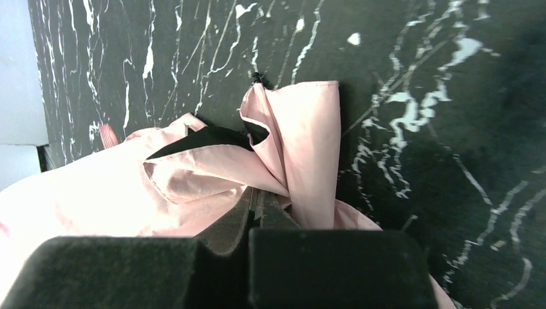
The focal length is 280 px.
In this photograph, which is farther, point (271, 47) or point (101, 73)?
point (101, 73)

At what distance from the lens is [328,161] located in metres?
0.113

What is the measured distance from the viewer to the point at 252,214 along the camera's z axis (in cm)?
10.0

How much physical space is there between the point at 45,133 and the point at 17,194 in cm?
57.6

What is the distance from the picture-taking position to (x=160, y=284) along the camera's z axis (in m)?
0.030

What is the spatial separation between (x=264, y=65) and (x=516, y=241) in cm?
11.9

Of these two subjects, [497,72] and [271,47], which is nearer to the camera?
[497,72]

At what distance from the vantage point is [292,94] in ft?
0.395

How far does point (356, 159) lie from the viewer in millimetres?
115

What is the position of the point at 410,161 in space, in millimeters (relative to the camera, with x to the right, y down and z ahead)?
(50, 1, 101)

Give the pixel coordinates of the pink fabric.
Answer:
(213,177)

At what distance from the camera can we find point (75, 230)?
0.141m

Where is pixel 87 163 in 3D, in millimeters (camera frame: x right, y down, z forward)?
(-97, 3, 143)

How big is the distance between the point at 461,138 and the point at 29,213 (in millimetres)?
196

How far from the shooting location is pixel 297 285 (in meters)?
0.030

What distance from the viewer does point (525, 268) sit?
8.5 centimetres

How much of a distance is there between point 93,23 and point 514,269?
35.6 cm

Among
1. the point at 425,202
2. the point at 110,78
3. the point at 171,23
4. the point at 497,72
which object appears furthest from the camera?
the point at 110,78
